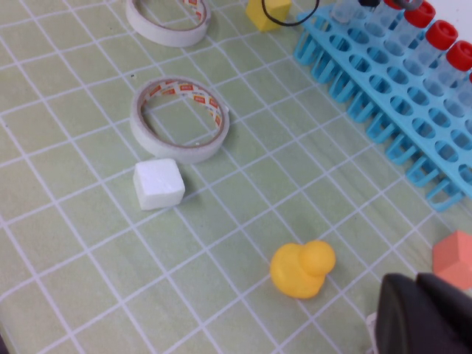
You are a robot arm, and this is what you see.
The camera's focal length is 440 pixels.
The horizontal direction the duck must move in the image to reach the tape roll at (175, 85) is left.
The way the tape roll must go, vertically in the frame, to land at the duck is down.
